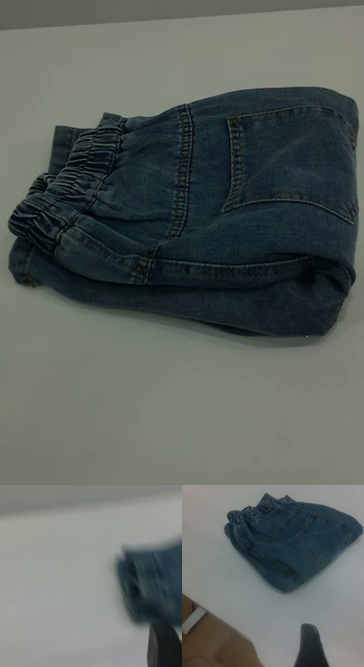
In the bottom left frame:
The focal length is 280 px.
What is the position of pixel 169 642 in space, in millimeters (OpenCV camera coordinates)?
(28, 24, 103)

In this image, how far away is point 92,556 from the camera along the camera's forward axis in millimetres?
631

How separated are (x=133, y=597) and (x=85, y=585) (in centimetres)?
10.1

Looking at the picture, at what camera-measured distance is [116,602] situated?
0.552 meters

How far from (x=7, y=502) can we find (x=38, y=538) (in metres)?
0.162

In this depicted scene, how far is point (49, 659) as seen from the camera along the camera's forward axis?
468 millimetres

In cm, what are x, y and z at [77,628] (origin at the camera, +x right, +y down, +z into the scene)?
(-2.5, 9.5, 51.0)

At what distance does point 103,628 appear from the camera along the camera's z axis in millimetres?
512

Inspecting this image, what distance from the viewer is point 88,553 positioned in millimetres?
637

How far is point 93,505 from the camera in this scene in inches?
30.21

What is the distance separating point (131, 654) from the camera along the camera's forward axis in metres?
0.481

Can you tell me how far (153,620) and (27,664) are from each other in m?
0.235

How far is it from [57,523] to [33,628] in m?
0.296

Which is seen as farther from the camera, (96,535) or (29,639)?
(96,535)

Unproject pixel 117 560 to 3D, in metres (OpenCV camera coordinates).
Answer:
(0.058, -0.034, 0.627)

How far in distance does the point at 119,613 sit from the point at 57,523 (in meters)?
0.295

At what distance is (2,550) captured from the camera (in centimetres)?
62.7

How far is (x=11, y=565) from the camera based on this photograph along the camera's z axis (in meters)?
0.600

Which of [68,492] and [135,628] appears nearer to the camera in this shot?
[135,628]

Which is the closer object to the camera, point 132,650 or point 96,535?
point 132,650

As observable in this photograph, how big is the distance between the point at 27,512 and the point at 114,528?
0.235 m
